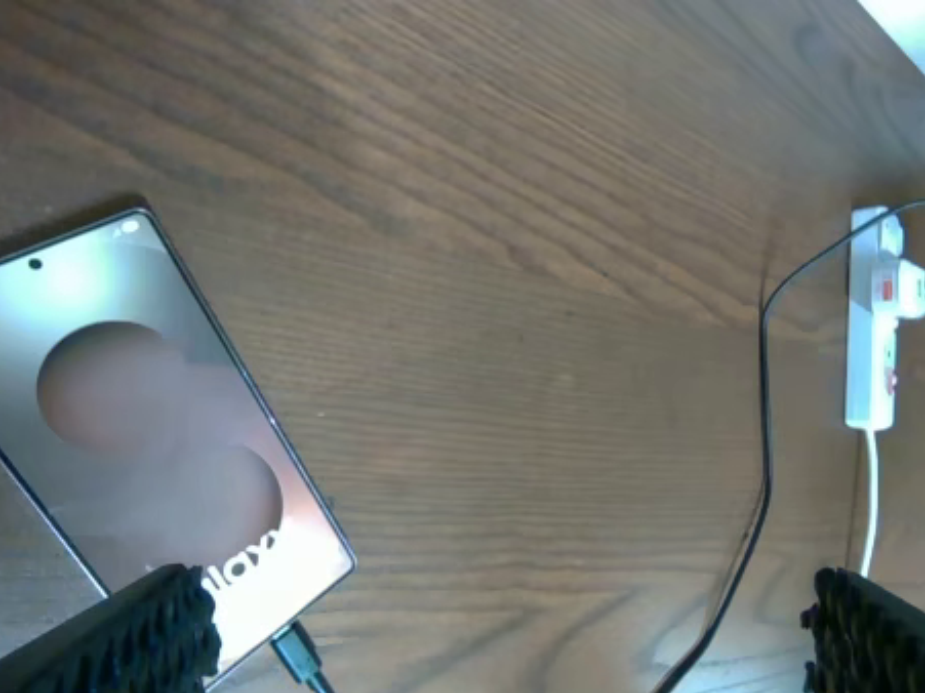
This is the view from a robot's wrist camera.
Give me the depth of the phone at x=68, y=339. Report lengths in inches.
8.4 inches

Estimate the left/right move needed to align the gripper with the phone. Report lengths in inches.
5.9 inches to the left

